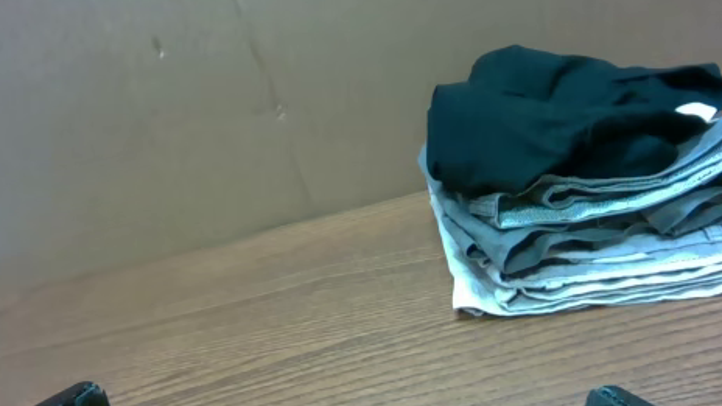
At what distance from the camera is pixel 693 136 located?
0.375 metres

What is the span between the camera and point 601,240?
37.0 centimetres

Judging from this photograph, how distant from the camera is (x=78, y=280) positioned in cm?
67.2

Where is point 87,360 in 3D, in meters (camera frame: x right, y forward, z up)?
(-0.271, 0.483, -0.156)

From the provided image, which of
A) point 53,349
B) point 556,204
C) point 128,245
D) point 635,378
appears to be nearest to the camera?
point 635,378

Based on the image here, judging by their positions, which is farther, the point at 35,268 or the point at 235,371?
the point at 35,268

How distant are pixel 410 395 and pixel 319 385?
72 mm

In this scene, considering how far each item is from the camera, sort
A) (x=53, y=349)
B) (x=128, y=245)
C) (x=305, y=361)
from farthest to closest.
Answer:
(x=128, y=245), (x=53, y=349), (x=305, y=361)

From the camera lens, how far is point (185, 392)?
15.71 inches

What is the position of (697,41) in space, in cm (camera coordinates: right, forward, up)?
(37.3, 57.5, 17.9)

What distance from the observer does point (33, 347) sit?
537mm

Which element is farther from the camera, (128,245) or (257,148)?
(128,245)

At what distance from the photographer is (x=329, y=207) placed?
64.8cm

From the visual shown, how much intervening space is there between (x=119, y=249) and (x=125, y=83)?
228mm

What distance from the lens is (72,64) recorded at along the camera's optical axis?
559 mm

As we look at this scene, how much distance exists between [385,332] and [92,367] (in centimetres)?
29.1

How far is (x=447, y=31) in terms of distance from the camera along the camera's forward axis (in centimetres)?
56.3

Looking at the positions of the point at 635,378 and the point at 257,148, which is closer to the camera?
the point at 635,378

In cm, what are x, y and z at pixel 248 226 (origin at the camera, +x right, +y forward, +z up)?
(-14.8, 65.6, -3.1)

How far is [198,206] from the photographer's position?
64.1cm

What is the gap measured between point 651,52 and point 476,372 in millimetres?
445

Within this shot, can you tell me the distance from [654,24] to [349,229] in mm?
404

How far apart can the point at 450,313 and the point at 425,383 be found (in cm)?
7.6
